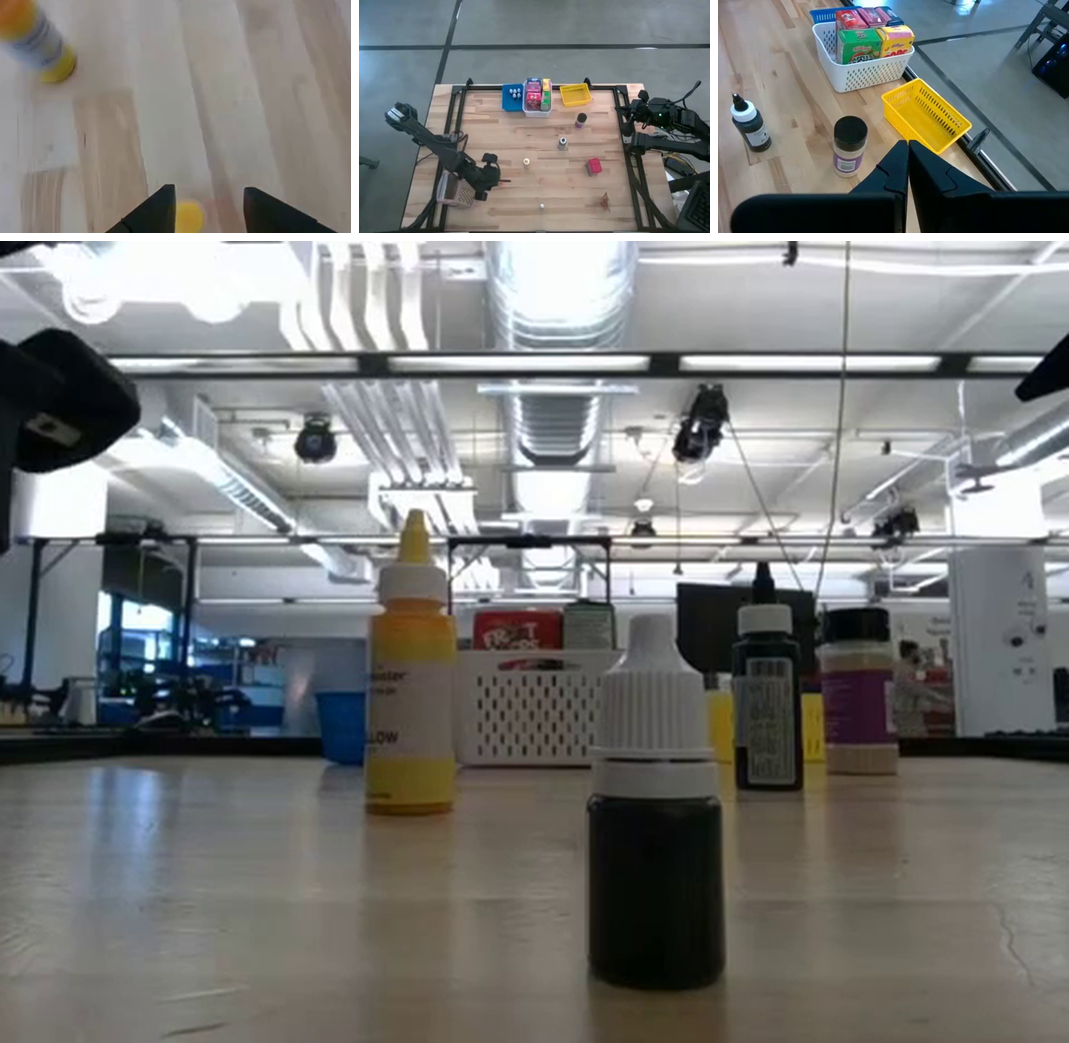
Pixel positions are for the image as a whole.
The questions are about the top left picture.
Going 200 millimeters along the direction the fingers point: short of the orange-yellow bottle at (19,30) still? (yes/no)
no
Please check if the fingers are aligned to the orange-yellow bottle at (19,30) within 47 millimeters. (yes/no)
no
